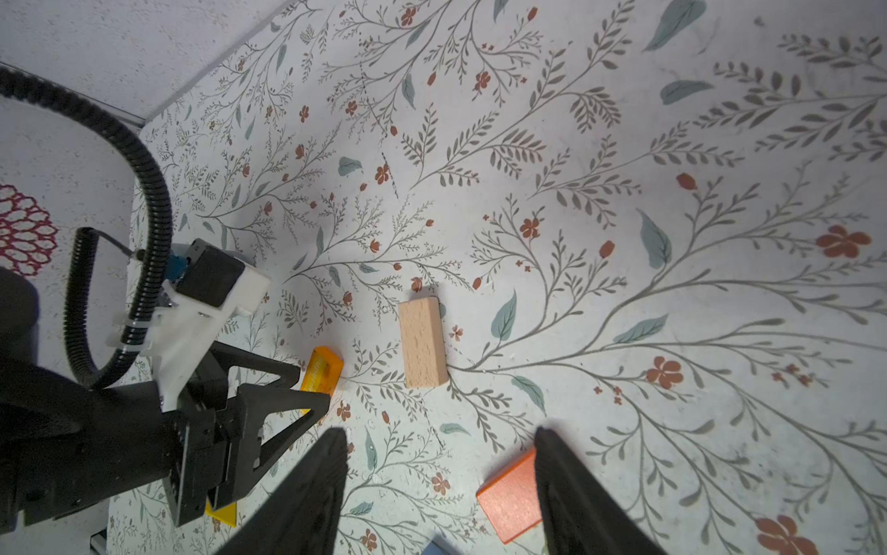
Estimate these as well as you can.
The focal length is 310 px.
Prompt: Given the plain natural wood block at <417, 313>, is the red-orange block at <506, 496> down or up from it in the picture?
Response: Down.

Prompt: Which side of the jaws is the plain natural wood block at <417, 313> on in the picture, left or right?
Response: Left.

Prompt: Which sideways move, left or right, gets the gripper away from the red-orange block at <506, 496>?
Response: Left.

